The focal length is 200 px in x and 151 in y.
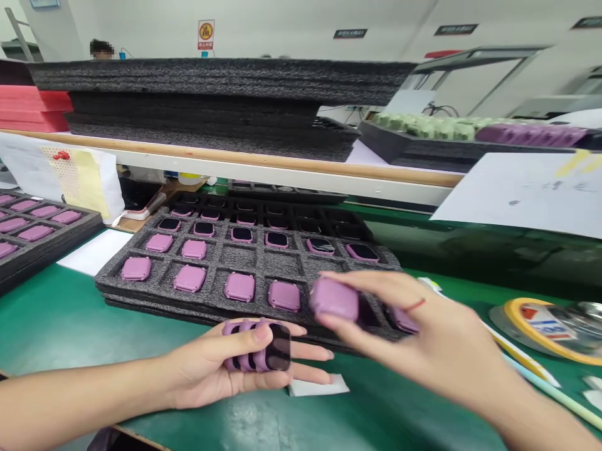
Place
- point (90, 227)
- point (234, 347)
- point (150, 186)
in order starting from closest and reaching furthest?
1. point (234, 347)
2. point (90, 227)
3. point (150, 186)

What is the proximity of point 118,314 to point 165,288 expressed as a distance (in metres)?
0.110

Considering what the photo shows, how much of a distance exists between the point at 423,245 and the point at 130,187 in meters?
1.060

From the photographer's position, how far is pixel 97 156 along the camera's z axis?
0.228 metres

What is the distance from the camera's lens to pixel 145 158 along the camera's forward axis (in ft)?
0.827

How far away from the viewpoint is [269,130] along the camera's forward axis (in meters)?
0.266

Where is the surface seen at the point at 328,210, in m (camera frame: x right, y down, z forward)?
(0.057, -0.045, 0.554)

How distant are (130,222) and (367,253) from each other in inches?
18.86

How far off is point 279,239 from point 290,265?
2.67 inches

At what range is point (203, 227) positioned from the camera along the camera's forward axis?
0.350 metres

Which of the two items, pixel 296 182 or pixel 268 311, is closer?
pixel 268 311

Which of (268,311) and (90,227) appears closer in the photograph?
(268,311)

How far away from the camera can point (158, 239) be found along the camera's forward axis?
27.8cm

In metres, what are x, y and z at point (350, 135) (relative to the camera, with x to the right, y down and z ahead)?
(0.050, -0.136, 0.284)

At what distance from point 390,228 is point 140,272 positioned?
0.951 metres

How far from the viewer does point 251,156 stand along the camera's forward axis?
27.9 centimetres

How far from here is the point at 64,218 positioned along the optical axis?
24.3cm

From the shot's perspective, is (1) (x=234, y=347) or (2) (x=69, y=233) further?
(2) (x=69, y=233)

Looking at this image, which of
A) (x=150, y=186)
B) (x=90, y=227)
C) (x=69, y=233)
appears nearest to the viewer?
(x=69, y=233)

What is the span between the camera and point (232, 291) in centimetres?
24.9

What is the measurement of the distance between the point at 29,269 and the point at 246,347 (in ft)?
1.222

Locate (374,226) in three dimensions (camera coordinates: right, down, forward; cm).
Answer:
(25.8, 0.7, 103.0)

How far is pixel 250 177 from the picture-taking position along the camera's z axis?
1.005 feet
